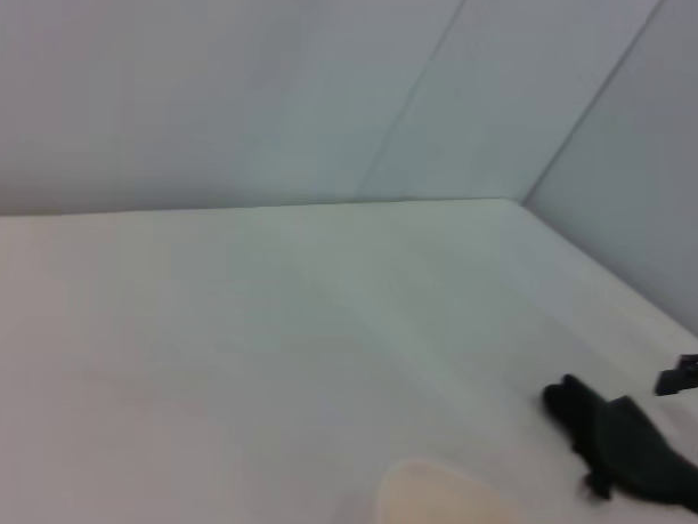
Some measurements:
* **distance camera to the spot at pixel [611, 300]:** 80.3 cm.
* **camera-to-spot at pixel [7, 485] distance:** 27.5 cm.
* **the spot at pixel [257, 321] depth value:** 44.1 cm.
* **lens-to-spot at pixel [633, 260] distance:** 88.5 cm.
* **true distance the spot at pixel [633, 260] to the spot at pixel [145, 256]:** 65.9 cm.
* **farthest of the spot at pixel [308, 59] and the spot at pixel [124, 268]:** The spot at pixel [308, 59].
